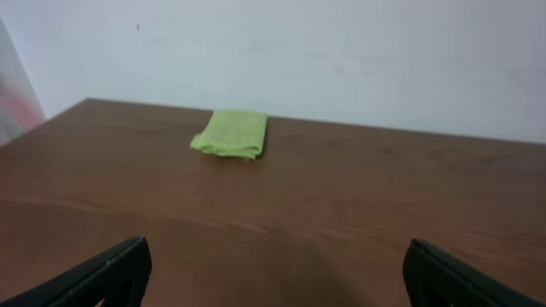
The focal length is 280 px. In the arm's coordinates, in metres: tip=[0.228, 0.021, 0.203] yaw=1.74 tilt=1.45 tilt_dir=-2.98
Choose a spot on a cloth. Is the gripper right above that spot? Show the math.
Cloth: pixel (232, 136)
Spot straight below the gripper: below the image
Gap right in the image ≈ -0.071 m
Gap up in the image ≈ 0.401 m
Image right, in the arm's axes = (cos(yaw), sin(yaw)) = (cos(1.74), sin(1.74)) = (-0.168, 0.986)
Image up, in the arm's axes = (-sin(yaw), cos(yaw)) = (-0.986, -0.168)
Move = gap right × image right + gap up × image up = -0.071 × (-0.168, 0.986) + 0.401 × (-0.986, -0.168) = (-0.383, -0.137) m
Goal = tip + move = (0.228, 0.021) + (-0.383, -0.137) = (-0.155, -0.116) m
Distance to move = √((-0.383)² + (-0.137)²) = 0.407 m
Lined up (within 0.02 m)? 0.407 ≥ 0.02, so no
